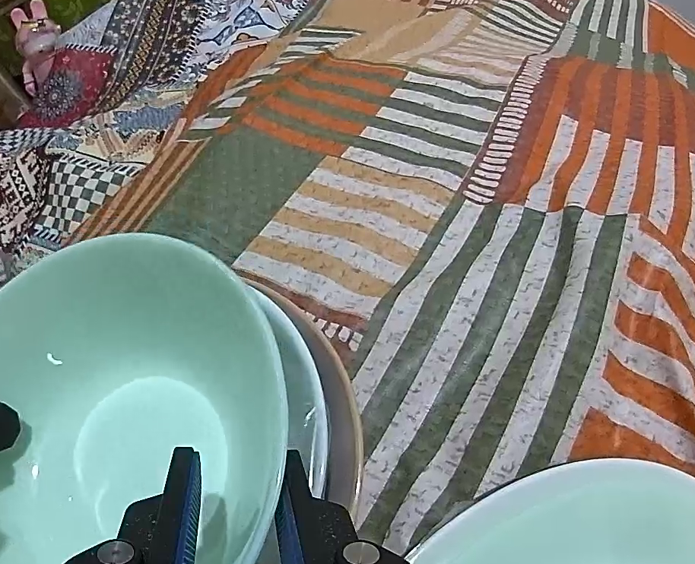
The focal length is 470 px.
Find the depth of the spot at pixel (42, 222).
19.9in
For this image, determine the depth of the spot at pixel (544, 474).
5.5in
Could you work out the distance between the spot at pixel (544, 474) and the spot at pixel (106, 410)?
6.2in
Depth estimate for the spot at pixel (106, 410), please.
6.0in
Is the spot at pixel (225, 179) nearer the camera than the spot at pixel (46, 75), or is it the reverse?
The spot at pixel (225, 179)
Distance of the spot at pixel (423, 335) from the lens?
7.8in
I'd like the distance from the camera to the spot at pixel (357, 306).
8.4in
